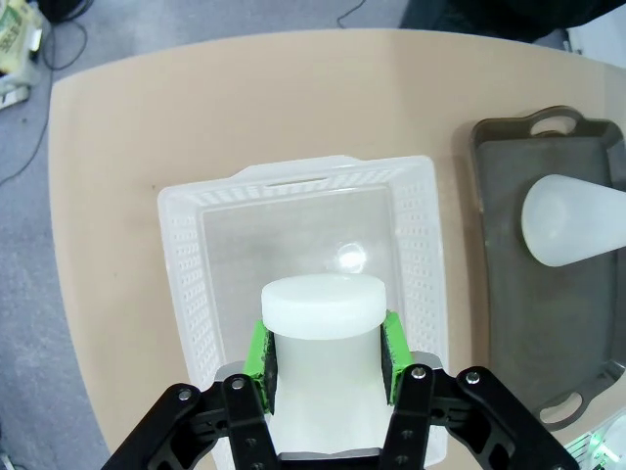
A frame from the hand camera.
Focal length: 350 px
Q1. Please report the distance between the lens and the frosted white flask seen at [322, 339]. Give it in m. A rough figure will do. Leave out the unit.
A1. 0.12

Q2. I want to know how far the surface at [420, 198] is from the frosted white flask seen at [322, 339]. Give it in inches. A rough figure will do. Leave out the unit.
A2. 8

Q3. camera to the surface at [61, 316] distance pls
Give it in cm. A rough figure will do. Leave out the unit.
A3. 107

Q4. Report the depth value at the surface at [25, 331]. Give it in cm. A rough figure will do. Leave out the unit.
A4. 105

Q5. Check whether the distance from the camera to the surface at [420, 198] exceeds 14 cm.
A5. Yep.

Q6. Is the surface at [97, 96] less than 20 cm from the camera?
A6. Nope.

